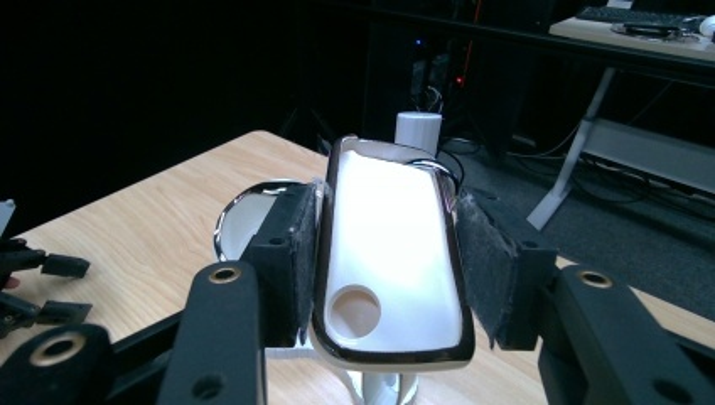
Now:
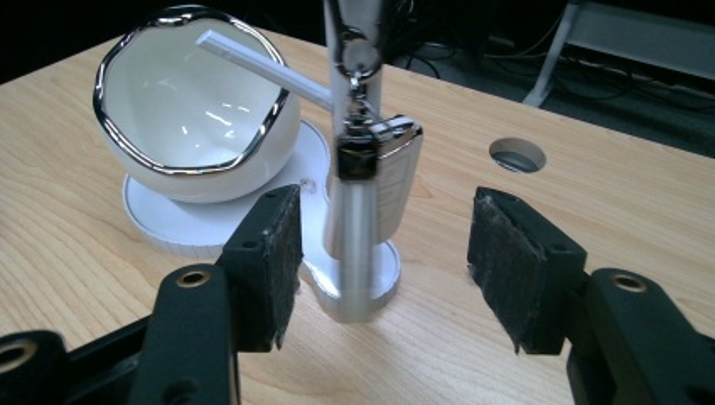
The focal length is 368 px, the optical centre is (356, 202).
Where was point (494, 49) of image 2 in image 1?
[517, 148]
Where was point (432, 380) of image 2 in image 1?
out of view
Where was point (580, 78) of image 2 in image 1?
[599, 180]
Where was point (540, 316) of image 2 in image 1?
on the gripper
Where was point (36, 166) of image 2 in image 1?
[147, 264]
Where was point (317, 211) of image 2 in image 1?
hidden
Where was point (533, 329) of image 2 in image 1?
on the gripper
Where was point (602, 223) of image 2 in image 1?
hidden
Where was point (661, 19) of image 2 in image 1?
[669, 140]
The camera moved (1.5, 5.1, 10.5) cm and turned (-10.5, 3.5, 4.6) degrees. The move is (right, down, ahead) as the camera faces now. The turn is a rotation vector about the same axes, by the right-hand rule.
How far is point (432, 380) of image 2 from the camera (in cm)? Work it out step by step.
Match in image 1: out of view, so can't triangulate
Depth by eye ≈ 20.4 cm
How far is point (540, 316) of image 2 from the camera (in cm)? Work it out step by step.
Match in image 1: it moves with the camera, so can't triangulate
Depth by eye ≈ 7.7 cm
